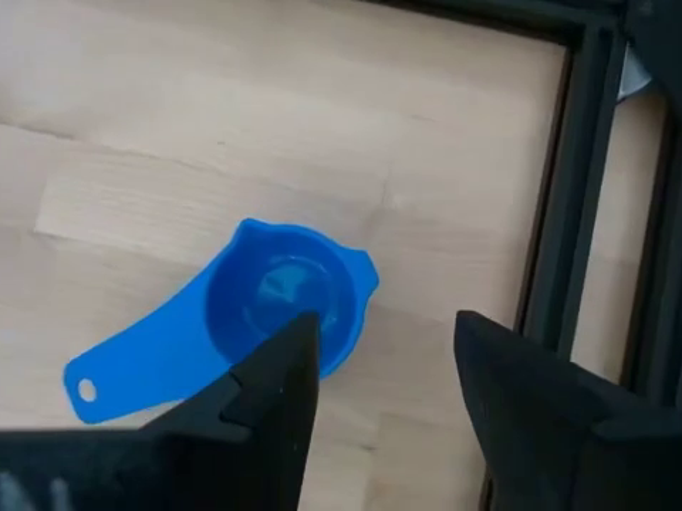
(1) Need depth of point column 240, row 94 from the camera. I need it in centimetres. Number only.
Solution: 22.8
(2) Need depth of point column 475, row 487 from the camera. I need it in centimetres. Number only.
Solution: 21.3
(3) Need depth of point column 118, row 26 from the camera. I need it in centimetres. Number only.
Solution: 23.0
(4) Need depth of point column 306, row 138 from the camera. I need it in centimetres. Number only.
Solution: 22.7
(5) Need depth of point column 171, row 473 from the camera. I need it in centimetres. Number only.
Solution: 3.5
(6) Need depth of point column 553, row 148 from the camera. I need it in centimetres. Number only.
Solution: 22.8
